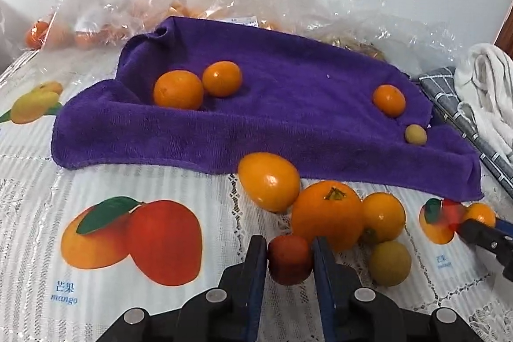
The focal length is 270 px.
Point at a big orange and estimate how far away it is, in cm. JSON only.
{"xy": [269, 178], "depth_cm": 14.8}
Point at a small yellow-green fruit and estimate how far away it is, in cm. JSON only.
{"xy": [416, 134], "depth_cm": 26.0}
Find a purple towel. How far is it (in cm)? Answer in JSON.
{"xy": [301, 104], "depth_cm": 25.5}
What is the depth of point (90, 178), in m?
0.137
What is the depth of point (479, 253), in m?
0.192
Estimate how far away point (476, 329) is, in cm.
13.6
